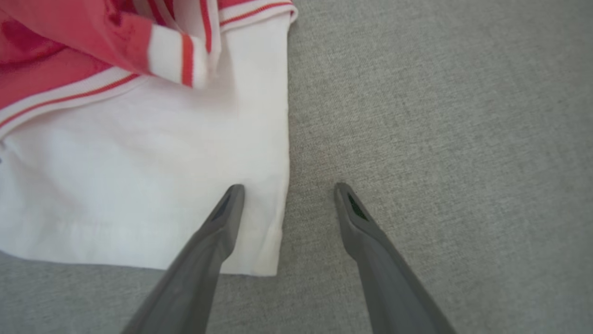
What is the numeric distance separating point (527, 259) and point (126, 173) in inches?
7.25

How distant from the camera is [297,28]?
4.64 inches

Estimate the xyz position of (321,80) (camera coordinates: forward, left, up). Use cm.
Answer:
(11.0, -1.2, 5.0)

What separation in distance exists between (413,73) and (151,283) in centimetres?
15.5

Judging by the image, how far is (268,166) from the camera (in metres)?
0.10

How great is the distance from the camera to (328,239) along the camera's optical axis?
98mm

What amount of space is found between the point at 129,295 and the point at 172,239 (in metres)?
0.03

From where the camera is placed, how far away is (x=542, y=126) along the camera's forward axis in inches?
4.05

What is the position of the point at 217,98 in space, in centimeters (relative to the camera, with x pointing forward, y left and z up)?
(10.7, 3.7, 4.0)

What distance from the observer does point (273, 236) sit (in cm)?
9.7

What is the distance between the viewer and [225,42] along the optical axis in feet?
0.37

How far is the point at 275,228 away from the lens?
97 millimetres

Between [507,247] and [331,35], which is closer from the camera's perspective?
[507,247]

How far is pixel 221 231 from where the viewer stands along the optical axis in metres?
0.08

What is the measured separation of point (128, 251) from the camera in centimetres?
10.1

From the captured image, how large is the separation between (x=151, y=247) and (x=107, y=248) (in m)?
0.02

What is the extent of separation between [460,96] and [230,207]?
11.8 centimetres

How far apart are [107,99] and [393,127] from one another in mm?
137

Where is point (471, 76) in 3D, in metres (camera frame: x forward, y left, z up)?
(0.108, -0.086, 0.053)
